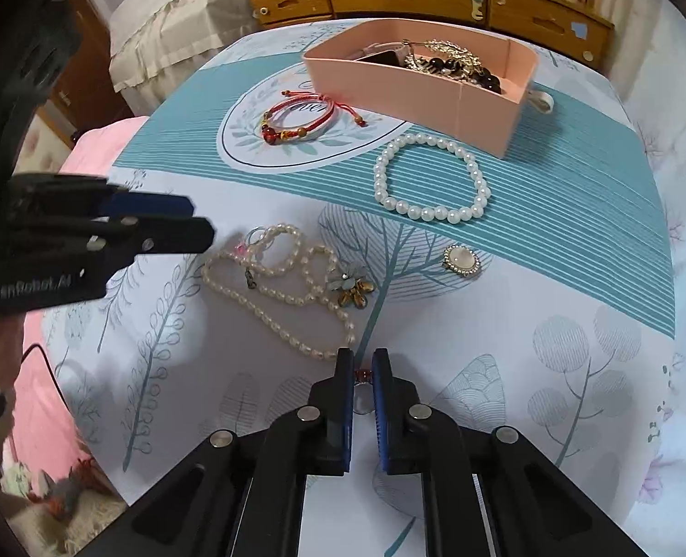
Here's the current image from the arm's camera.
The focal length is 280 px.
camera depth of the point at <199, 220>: 123mm
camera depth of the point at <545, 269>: 126mm
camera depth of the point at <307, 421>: 74mm
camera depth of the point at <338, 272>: 150mm
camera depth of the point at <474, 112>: 141mm
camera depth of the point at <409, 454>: 64mm
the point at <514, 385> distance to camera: 110mm
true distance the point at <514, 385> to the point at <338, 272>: 107mm
